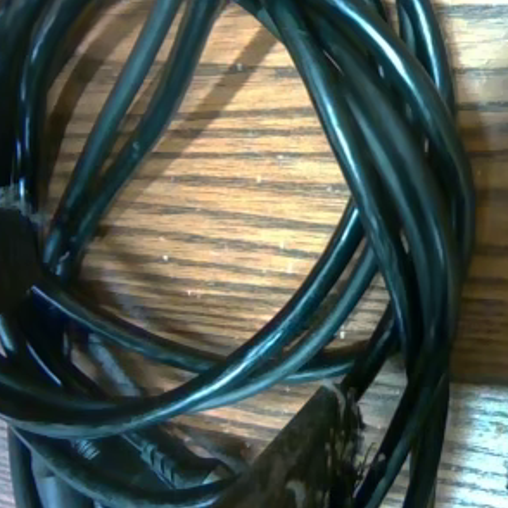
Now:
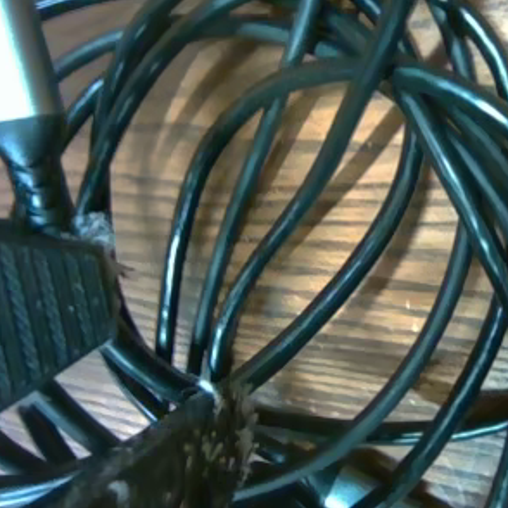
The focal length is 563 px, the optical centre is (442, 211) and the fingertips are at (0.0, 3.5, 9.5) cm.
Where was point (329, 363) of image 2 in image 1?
[197, 311]
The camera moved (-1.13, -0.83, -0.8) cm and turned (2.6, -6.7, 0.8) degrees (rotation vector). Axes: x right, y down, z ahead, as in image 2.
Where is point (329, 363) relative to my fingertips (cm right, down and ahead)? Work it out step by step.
Same point in image 1: (197, 311)
Lens distortion: small
Corrected for the turn = (197, 311) rotated by (-2.6, 6.7, -0.8) degrees = (272, 336)
Shift in x = 272 − 329 = -57 px
Pixels from centre = 272 − 442 = -170 px
Depth = (focal length × move right − pixels from centre × move ahead) / shift = (563 × (-1.13) − (-170) × (-0.8)) / (-57) = (-636.19 − 136) / (-57) = -772.19 / (-57) = 13.5 cm
Right of the camera = (x − centre x) × depth / focal length = (329 − 442) × 13.5 / 563 = -2.7 cm
Down from the camera = (y − centre y) × depth / focal length = (363 − 211) × 13.5 / 563 = 3.6 cm
From the fingertips = (right, down, depth) − fingertips = (-2.7, 3.6, 13.5) − (0.0, 3.5, 9.5) = (-2.7, 0.1, 4.0) cm
Would the fingertips close on that exact spot? no
